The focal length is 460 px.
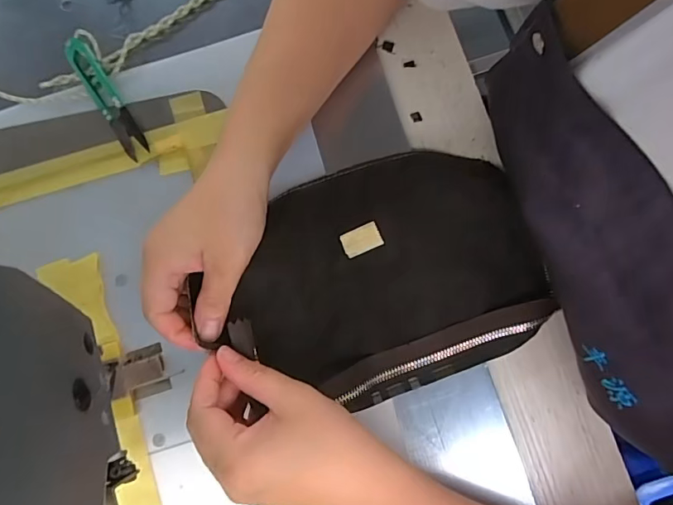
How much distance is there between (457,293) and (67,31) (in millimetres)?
371

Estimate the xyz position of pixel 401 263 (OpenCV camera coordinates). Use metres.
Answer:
(0.047, 0.008, 0.339)

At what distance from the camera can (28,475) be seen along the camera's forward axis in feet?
0.523

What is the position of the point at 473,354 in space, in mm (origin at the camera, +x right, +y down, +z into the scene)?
(96, 72, 325)

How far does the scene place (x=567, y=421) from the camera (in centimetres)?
32.9

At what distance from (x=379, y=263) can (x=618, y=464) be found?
21.7 cm

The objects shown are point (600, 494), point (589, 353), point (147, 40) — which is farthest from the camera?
point (147, 40)

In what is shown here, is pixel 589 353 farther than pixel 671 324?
Yes

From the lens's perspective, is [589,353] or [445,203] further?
[445,203]

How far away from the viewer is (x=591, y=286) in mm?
257

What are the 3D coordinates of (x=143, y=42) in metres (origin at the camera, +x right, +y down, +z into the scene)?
(-0.154, -0.167, 0.371)

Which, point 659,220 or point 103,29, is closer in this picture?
point 659,220

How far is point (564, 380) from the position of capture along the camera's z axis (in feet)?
1.092

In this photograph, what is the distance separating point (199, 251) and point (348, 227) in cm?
11.2

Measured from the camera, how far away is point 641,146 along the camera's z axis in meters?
0.233

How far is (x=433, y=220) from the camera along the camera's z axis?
343 mm

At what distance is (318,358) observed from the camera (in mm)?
317

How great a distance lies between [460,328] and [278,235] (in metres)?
0.145

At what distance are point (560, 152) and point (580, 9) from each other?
7.2 centimetres

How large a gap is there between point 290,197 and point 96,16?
0.730ft

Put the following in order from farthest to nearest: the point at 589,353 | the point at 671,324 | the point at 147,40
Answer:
the point at 147,40 > the point at 589,353 > the point at 671,324

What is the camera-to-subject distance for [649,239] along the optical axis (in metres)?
0.234

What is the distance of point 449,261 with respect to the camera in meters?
0.341
